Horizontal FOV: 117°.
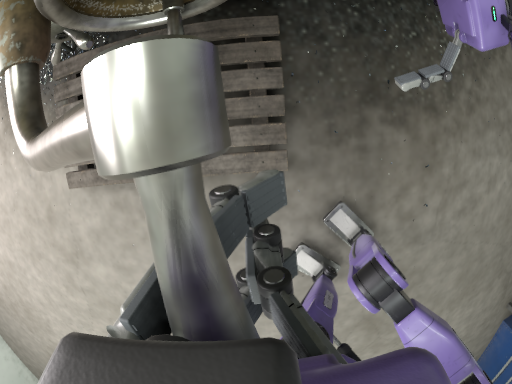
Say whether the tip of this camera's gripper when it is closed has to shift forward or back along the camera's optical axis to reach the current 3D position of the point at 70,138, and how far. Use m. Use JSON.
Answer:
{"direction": "back", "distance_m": 0.093}

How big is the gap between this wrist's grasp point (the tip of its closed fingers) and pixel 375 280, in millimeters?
353

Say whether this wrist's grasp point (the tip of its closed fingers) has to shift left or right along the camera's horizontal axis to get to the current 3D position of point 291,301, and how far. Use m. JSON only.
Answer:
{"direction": "right", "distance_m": 0.018}

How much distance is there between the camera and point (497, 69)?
0.665m

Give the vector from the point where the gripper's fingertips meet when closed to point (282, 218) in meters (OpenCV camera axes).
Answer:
(0.098, 0.067, 0.719)

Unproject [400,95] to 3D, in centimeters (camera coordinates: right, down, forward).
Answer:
(50.4, -33.7, 73.3)

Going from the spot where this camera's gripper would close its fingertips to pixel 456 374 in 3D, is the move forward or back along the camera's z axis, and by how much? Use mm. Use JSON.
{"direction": "forward", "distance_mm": 128}

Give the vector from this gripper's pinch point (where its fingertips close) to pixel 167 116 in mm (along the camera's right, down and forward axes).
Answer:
(-9, -37, -116)

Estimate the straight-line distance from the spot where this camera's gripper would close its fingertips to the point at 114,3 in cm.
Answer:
24.8

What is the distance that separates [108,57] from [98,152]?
0.66 inches

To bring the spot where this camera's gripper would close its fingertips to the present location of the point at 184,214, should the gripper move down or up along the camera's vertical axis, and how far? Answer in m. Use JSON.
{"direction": "up", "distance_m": 0.021}

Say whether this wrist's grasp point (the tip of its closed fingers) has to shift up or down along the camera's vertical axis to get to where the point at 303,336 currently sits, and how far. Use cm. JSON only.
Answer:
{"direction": "down", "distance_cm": 2.1}

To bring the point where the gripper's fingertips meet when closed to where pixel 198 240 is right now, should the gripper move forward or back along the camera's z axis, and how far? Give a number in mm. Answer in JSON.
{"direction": "back", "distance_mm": 101}

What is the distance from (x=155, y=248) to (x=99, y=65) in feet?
0.127

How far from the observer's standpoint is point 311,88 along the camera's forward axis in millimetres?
735

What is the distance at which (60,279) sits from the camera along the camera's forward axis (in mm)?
985

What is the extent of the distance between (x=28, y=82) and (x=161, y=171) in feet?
0.738

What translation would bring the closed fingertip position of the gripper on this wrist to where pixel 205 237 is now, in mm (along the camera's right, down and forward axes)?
(-6, -16, -99)

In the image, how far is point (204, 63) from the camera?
0.039 m

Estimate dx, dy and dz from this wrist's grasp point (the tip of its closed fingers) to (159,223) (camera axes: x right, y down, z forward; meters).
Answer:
(-0.015, -0.019, -0.103)
